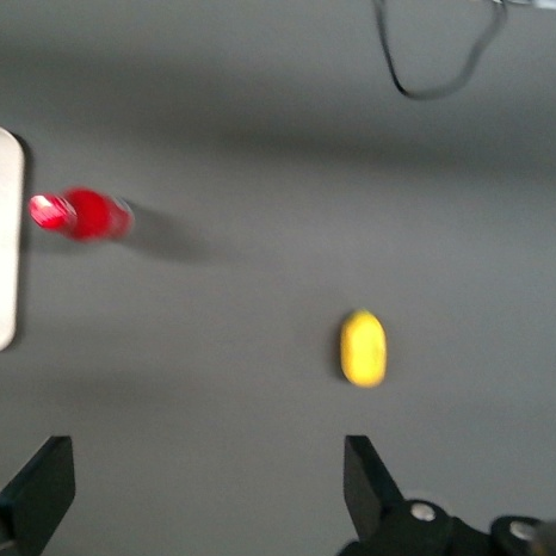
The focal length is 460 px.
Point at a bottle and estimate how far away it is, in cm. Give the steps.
Position in the image: (81, 214)
Edge pixels: (81, 187), (81, 240)
Apparent size = 240 - 187 = 53 px
Physical size: about 5.1 cm
Distance = focal length * physical size / apparent size = 460 * 5.1 / 53 = 44.3 cm
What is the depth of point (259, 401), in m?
0.577
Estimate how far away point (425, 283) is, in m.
0.563
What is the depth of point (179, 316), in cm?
56.3
